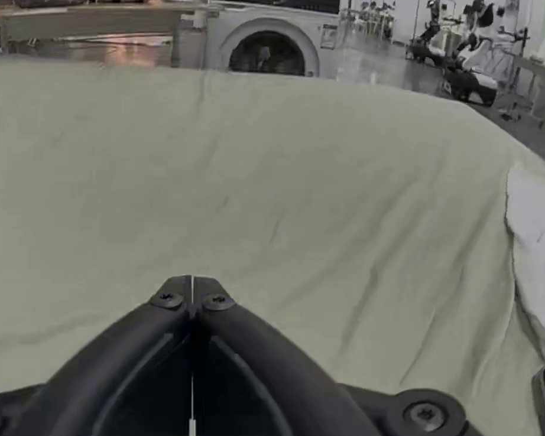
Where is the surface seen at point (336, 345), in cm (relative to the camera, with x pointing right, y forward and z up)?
(5.5, 27.2, -10.6)

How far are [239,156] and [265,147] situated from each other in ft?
0.174

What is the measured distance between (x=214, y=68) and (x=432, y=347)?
4.628ft

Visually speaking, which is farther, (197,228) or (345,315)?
(197,228)

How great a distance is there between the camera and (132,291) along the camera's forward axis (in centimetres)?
27.3

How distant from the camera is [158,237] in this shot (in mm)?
326

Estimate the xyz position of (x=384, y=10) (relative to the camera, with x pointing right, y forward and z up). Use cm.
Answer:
(263.8, 605.9, 416.2)

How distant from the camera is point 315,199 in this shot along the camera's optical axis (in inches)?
16.66

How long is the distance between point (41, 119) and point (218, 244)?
409mm

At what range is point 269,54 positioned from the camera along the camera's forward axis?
1.408 m

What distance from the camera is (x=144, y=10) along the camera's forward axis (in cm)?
98.3

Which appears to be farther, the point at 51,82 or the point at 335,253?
the point at 51,82

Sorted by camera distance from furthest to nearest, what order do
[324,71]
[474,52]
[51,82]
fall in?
[474,52] → [324,71] → [51,82]

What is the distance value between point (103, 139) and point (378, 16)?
24.316 ft

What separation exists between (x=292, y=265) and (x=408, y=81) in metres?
4.908

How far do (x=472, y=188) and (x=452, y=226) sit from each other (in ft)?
0.454

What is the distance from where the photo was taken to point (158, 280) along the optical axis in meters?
0.288

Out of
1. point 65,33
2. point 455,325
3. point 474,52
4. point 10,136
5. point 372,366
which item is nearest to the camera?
point 372,366

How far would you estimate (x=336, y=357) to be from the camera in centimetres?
26.2

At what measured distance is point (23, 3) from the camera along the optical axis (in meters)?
0.761

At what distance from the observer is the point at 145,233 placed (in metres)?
0.327

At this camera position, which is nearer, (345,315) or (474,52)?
(345,315)

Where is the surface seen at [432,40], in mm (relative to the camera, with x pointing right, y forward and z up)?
(3349, 5592, 3167)
